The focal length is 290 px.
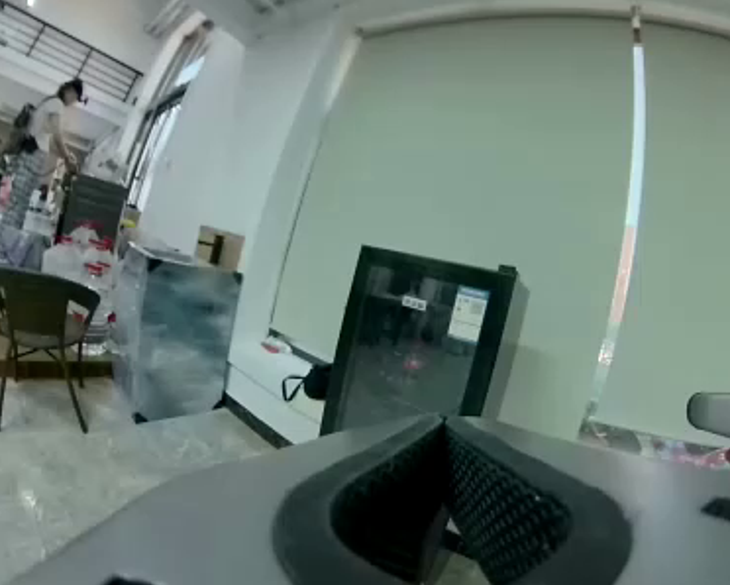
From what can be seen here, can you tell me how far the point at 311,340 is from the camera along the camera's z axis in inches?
65.31

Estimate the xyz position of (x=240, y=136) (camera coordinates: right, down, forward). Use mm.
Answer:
(-909, -1056, 1921)

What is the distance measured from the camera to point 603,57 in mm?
832

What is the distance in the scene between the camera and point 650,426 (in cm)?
72.6

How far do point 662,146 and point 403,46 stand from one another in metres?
1.547

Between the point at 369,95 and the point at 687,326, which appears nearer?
the point at 687,326

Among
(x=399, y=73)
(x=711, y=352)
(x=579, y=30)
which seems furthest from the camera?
(x=399, y=73)

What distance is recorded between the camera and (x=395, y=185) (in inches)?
55.53

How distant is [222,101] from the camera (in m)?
2.220

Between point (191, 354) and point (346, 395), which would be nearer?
point (346, 395)

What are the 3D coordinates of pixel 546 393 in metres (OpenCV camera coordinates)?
(0.672, 0.405, 0.970)

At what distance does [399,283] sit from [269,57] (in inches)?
91.13

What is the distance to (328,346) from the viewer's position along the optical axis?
1.585m

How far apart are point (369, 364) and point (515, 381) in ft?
2.261

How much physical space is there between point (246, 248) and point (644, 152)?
6.585 ft

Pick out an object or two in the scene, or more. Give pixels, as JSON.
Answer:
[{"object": "dark folding chair", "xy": [38, 309]}]

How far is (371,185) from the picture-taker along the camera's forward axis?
1493mm

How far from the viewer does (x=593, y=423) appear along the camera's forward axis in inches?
33.69
